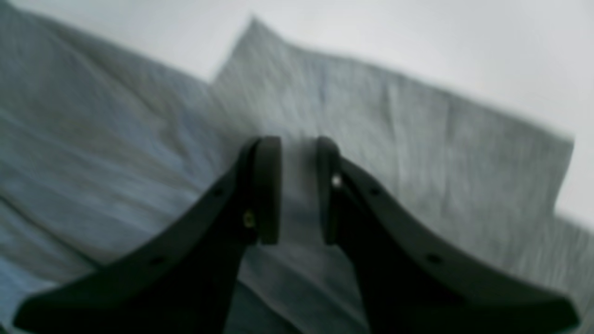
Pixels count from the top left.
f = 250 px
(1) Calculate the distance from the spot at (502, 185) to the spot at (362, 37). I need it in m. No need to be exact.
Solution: 0.10 m
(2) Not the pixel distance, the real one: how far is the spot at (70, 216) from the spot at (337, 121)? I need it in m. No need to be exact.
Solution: 0.15 m
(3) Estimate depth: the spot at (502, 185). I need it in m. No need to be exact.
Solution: 0.12 m
